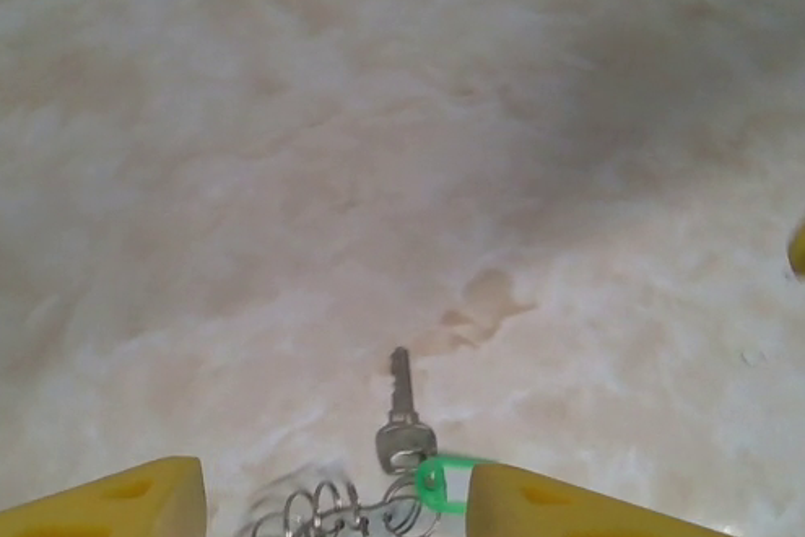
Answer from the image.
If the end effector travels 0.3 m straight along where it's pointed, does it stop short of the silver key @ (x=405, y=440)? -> No.
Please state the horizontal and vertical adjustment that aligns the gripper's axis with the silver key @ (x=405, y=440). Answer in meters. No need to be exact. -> 0.03 m right, then 0.11 m down.
